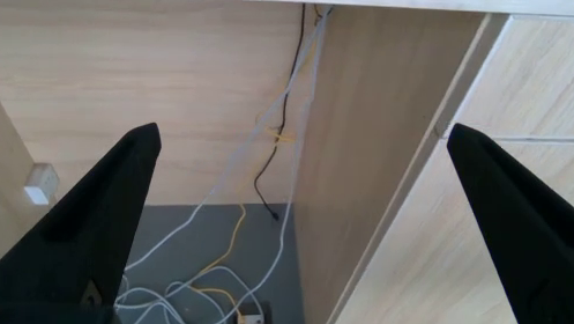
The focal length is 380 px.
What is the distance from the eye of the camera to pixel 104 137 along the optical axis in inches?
39.47

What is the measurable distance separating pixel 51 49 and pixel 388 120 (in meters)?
0.727

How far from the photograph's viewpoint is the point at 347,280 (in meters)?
0.678

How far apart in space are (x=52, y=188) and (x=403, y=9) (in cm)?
102.8

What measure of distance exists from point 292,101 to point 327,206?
28.9 cm

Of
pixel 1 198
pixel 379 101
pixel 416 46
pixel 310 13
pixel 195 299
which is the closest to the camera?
pixel 416 46

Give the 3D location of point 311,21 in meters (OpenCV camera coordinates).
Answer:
(0.051, -0.286, 0.783)

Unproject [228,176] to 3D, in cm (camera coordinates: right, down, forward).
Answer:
(-17.4, 4.7, 115.8)

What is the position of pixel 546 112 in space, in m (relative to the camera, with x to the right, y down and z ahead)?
(0.240, -0.045, 0.356)

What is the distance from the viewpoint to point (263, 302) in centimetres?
108.5

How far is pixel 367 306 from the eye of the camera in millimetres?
700

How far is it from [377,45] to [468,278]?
1.294 ft

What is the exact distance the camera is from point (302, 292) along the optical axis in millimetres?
1102

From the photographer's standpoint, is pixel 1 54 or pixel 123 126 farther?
pixel 123 126

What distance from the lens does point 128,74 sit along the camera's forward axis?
864mm

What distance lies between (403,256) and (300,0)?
0.417 metres

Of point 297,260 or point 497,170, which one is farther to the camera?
point 297,260

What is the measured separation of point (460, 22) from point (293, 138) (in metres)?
0.719

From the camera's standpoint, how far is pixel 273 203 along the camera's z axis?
1.257 m

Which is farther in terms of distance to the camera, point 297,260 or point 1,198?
point 297,260

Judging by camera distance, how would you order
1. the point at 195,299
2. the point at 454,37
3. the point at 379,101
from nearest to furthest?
1. the point at 454,37
2. the point at 379,101
3. the point at 195,299

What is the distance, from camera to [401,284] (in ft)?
2.070

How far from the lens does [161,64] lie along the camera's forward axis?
85.2 centimetres
